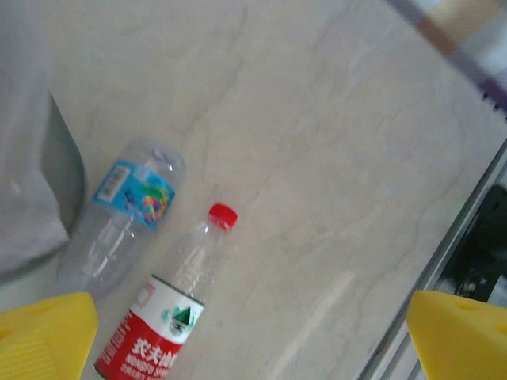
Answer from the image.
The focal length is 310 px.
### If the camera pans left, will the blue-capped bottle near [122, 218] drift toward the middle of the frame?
yes

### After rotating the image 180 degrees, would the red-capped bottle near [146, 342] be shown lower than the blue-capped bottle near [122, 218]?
no

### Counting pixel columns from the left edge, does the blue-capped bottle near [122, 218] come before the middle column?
yes

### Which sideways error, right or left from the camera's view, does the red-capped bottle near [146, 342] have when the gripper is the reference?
left

